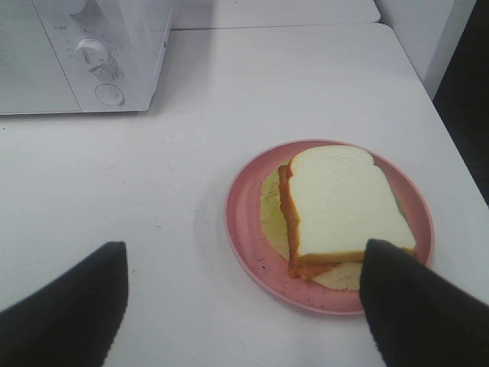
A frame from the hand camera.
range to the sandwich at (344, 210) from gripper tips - 26 centimeters
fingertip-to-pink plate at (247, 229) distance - 29 centimeters
